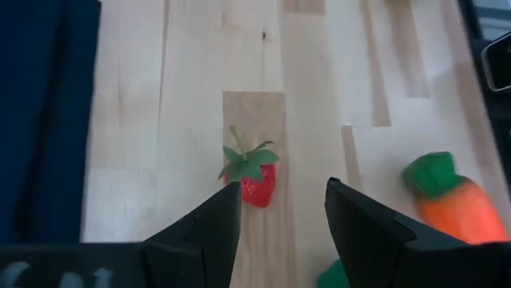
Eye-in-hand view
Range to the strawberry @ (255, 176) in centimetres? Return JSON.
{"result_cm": 14.7}
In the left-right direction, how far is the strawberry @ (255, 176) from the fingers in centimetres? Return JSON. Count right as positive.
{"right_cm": -1.2}
